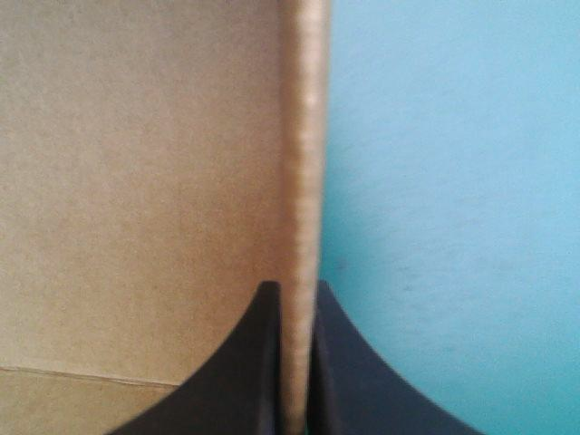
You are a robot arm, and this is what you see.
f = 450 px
Prompt: depth of point [450, 62]
In cm, please. Tell me briefly.
Response: About 27.2 cm.

Prompt: Please tell me the depth of point [441, 113] as seen from the camera. In cm, please. Tell me briefly.
Response: That's 27.5 cm.

Prompt: If I'm looking through this camera, how far away is point [499, 294] in cm? Tell me briefly.
Response: The depth is 27.7 cm.

Prompt: Point [248, 328] and point [383, 329]: which is further from the camera? Tell me briefly.
Response: It's point [383, 329].

Prompt: What distance separates point [494, 147] from the camera in cm? Tell me briefly.
Response: It's about 27.3 cm away.

Prompt: Tell me the distance between point [494, 147] and point [441, 113]. In cm, please. Tell me briefly.
Response: ~3.7 cm

Prompt: Tell me the distance from the camera to point [498, 235]. In cm, please. Tell me briefly.
Response: Close to 27.6 cm.

